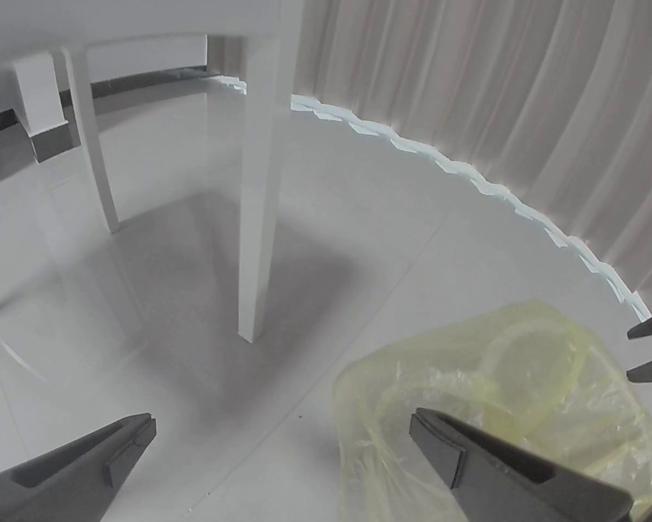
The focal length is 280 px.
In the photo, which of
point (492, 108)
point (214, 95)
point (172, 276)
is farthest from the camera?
point (214, 95)

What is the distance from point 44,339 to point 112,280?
0.15 metres

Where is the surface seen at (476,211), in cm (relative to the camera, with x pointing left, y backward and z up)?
(-51.4, -90.9, 16.7)

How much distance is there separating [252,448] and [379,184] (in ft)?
2.52

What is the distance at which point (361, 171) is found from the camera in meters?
0.89

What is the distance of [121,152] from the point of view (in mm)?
695

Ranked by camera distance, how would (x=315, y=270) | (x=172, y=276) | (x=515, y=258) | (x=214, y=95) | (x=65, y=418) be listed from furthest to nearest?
(x=214, y=95), (x=515, y=258), (x=315, y=270), (x=172, y=276), (x=65, y=418)

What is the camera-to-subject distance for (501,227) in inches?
34.63

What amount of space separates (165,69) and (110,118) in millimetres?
763

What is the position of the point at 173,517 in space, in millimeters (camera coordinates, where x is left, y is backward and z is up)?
(147, -192, -268)

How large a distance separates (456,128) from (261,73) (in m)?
1.18

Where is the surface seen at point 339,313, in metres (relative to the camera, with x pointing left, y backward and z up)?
(-0.023, -0.455, -0.085)

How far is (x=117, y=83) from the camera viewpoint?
1.16m

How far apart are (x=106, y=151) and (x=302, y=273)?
76.8cm

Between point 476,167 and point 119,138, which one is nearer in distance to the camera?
point 119,138

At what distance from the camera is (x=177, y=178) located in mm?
635

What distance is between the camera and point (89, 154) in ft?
1.11

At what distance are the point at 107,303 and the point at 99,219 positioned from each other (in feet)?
0.80

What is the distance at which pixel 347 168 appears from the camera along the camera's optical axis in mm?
885

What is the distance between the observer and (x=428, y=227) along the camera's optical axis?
2.408 ft

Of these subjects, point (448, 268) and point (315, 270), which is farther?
point (448, 268)

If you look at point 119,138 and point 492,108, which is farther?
point 492,108

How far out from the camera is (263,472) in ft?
0.84
